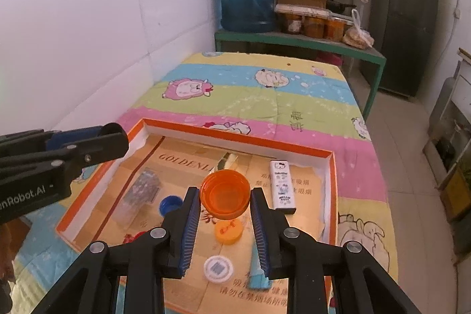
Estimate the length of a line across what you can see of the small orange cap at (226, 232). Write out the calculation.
Real span ~ 2.9 cm
Edges: (214, 234), (243, 230)
Span in pixels = sqrt((243 - 214)**2 + (234 - 230)**2) = 29 px
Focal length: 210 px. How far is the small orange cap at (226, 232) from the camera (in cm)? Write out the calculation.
Depth = focal length * real span / span in pixels = 210 * 2.9 / 29 = 21.0 cm
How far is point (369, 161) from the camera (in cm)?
28.0
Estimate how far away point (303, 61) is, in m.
0.60
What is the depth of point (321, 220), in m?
0.21
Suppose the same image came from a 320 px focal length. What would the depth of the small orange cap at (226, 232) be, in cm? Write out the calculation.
Depth = focal length * real span / span in pixels = 320 * 2.9 / 29 = 32.0 cm
